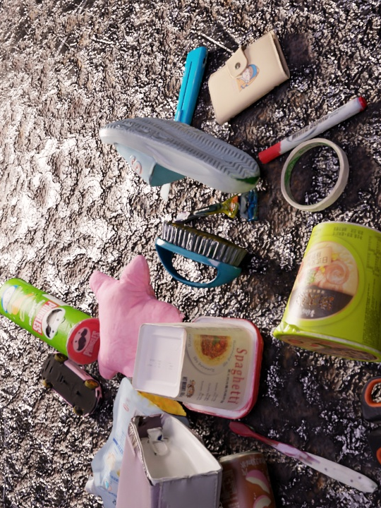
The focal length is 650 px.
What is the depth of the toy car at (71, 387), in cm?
96.5
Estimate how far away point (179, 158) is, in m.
0.820
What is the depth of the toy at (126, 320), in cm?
85.9
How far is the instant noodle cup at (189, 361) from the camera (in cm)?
74.7
